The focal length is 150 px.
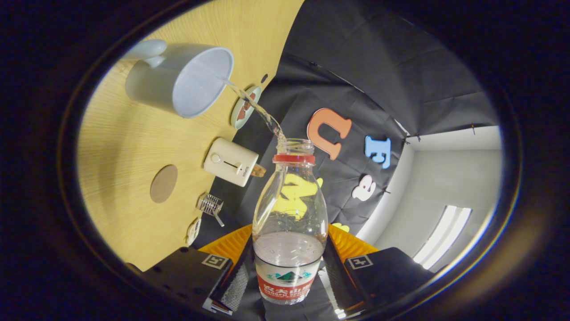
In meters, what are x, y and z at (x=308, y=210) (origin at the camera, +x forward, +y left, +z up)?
(0.097, -0.013, -0.036)

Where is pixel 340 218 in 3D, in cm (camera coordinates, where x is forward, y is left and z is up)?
(110.0, -43.2, -50.2)

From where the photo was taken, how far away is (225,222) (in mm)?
813

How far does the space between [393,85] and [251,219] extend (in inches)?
54.11

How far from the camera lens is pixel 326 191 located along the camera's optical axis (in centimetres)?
99.3

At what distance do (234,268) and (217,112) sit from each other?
0.392m

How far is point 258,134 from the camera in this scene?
0.772 m

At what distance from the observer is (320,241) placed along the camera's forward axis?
0.095m

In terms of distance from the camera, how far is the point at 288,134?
32.58 inches

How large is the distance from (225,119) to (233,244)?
1.474ft

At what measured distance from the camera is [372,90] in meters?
0.772

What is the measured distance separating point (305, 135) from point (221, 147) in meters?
0.568

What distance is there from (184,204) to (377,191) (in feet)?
4.696

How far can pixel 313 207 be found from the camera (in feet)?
0.324

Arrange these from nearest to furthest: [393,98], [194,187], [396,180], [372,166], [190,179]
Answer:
[190,179], [194,187], [393,98], [372,166], [396,180]

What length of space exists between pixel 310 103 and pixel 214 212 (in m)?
0.849

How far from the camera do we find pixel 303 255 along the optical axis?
0.286 feet

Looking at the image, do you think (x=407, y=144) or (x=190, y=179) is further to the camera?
(x=407, y=144)

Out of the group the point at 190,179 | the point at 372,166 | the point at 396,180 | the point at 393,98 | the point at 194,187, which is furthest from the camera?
the point at 396,180

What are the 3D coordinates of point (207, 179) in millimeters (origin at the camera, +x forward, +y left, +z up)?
(553, 348, -64)

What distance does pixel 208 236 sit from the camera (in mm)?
801

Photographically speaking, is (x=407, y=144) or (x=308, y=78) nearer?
(x=308, y=78)

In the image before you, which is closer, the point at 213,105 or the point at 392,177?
the point at 213,105
